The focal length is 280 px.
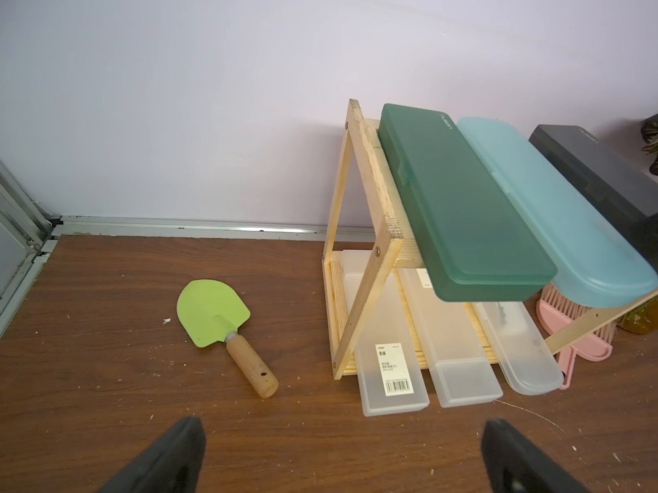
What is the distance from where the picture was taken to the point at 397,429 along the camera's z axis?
1.007ft

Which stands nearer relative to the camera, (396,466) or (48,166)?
(396,466)

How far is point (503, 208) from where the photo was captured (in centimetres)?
18.3

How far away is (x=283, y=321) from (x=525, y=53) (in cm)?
44.6

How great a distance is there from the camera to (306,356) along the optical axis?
348 millimetres

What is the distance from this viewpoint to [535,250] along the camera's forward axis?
15.9cm

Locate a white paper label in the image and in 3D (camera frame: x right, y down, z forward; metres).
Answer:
(394,369), at (0.074, 0.129, 0.298)

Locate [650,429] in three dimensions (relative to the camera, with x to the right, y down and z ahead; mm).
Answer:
(454, 239, 347)

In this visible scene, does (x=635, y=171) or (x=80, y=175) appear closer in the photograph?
(x=635, y=171)

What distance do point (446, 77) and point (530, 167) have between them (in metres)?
0.180

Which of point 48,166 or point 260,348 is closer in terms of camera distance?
point 260,348

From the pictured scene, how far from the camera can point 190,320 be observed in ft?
1.160

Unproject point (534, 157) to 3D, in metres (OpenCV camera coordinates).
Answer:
(0.196, -0.079, 0.258)

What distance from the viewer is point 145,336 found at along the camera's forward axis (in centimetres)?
34.2

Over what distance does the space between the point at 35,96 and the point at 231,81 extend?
215 mm

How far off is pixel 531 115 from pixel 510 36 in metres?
0.125

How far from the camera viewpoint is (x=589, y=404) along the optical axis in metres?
0.357

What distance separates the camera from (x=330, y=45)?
12.85 inches
